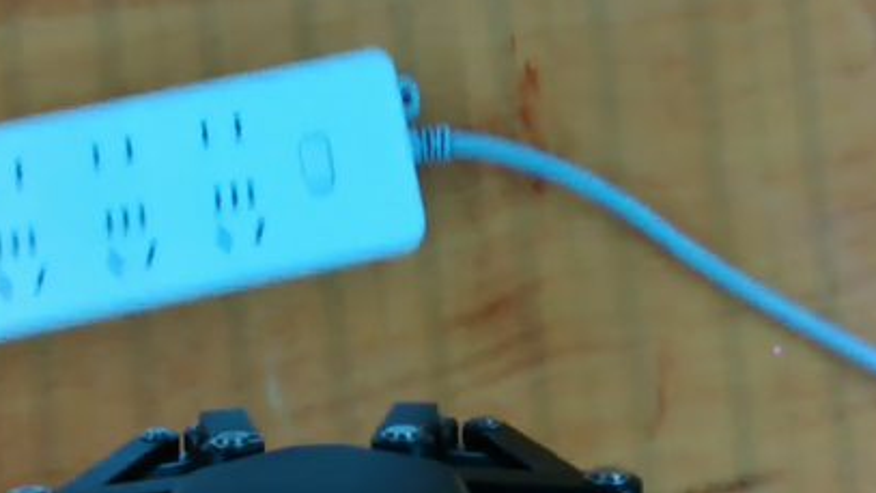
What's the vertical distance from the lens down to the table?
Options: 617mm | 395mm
395mm

